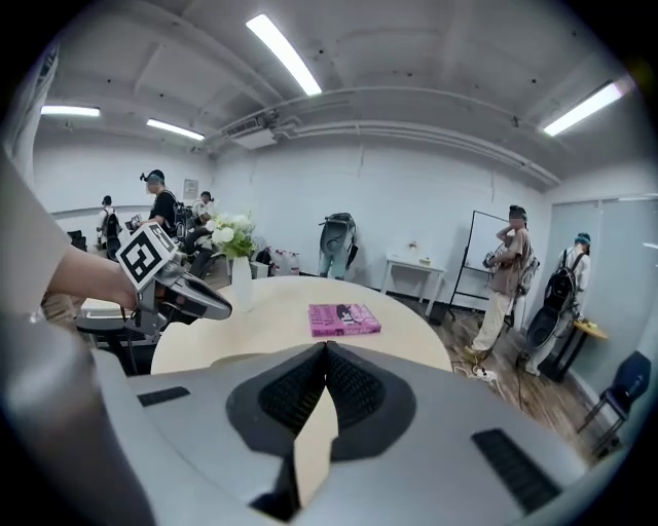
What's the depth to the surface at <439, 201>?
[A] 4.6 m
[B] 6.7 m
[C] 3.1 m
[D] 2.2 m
D

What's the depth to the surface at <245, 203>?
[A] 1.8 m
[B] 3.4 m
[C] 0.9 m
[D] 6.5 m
B

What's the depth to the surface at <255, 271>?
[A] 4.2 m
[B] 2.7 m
B

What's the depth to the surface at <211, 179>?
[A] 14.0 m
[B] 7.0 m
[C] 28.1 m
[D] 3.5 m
D

